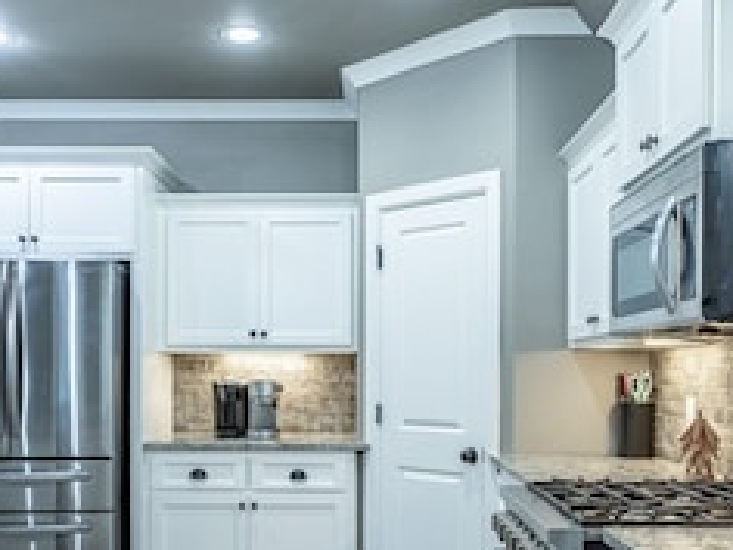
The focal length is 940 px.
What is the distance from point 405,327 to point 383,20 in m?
1.30

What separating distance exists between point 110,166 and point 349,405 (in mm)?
1692

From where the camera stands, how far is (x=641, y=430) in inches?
144

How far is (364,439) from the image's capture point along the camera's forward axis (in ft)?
14.2

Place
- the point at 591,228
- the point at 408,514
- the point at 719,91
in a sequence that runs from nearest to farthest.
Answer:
the point at 719,91, the point at 591,228, the point at 408,514

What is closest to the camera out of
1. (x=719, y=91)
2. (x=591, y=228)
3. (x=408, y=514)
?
(x=719, y=91)

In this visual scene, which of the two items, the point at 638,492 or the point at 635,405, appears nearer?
the point at 638,492

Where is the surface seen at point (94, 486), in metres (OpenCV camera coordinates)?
(-1.24, 0.97, 4.19)

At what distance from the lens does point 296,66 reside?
465 cm

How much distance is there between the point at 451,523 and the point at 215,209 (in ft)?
6.37

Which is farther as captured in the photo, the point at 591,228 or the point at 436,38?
the point at 436,38

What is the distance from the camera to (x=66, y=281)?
4294 millimetres

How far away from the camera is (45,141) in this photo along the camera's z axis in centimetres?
522

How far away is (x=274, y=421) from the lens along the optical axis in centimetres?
474

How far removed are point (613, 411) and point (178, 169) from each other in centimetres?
273

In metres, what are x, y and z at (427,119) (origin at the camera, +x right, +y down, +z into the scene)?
(0.27, -0.68, 4.33)

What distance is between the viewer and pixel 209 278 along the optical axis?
4697 mm

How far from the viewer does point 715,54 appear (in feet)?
7.20

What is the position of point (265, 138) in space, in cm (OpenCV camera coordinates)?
(-56, -73, 528)

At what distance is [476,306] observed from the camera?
13.0ft

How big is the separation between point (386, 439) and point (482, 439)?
57cm

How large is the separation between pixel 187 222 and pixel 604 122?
225cm

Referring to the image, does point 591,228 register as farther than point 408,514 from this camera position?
No
